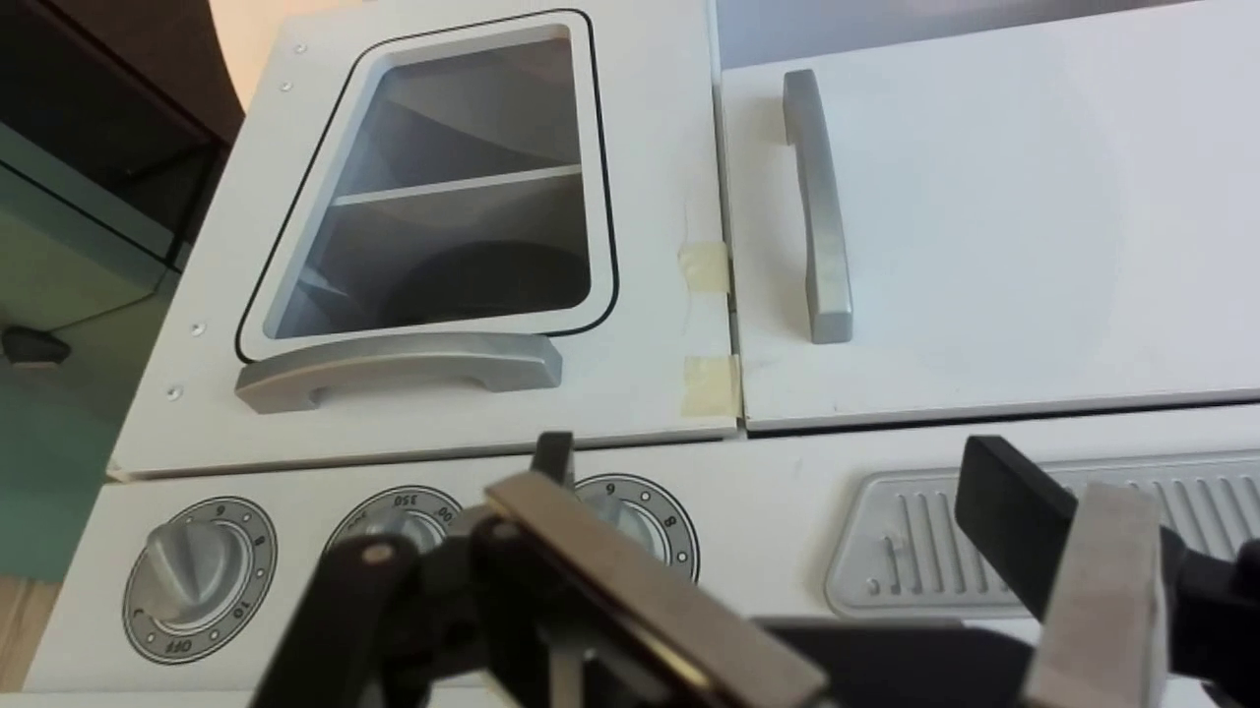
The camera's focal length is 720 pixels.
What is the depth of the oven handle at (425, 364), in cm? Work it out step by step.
Physical span ~ 12.0 cm
Edge pixels: (236, 382), (559, 353)
Span in pixels = sqrt((559 - 236)**2 + (382 - 353)**2) = 324 px
Depth = focal length * physical span / span in pixels = 720 * 12.0 / 324 = 26.7 cm
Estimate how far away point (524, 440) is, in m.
0.252
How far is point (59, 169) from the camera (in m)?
1.190
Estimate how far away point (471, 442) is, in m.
0.255
